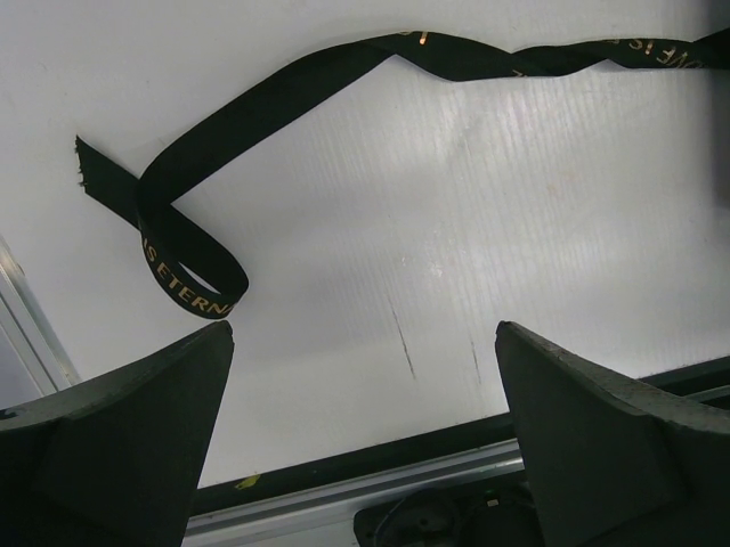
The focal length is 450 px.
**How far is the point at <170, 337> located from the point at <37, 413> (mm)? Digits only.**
218

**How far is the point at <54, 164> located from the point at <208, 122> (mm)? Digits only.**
92

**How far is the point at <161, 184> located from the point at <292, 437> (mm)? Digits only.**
182

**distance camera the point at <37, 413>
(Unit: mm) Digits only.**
74

